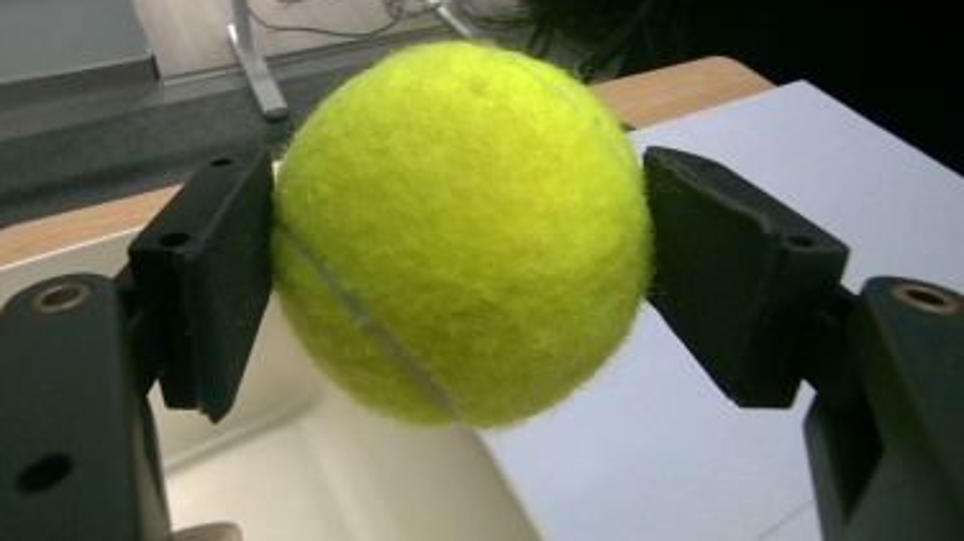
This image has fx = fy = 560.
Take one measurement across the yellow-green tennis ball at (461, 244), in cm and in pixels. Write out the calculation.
Real span ≈ 5.2 cm
Edge pixels: (461, 44), (461, 421)
Apparent span = 421 − 44 = 377 px
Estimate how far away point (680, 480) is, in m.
0.303
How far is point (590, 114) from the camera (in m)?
0.076
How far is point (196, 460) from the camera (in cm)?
28.5
